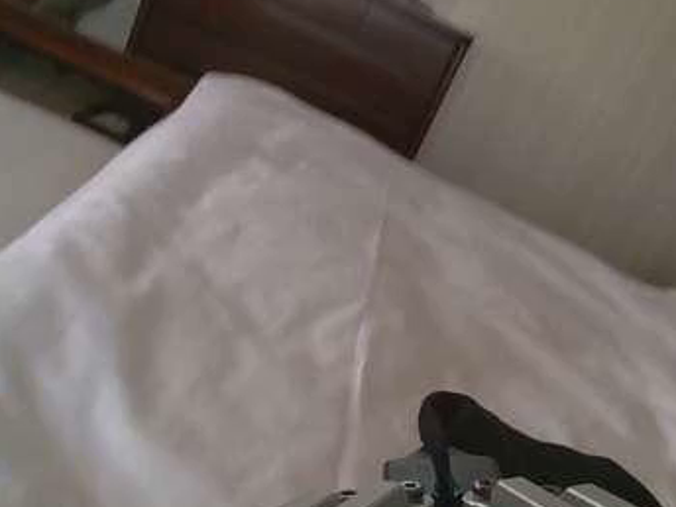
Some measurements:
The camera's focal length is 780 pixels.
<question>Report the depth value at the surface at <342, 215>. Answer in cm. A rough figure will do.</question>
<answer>101 centimetres.</answer>
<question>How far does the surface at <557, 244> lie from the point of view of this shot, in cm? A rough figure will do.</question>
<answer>151 centimetres.</answer>
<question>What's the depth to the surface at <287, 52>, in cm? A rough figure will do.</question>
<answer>289 centimetres.</answer>
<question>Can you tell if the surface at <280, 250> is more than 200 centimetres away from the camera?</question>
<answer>No.</answer>
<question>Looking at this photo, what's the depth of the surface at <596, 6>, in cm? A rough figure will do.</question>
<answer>320 centimetres.</answer>
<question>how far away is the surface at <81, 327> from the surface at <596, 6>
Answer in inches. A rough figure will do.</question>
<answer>123 inches.</answer>
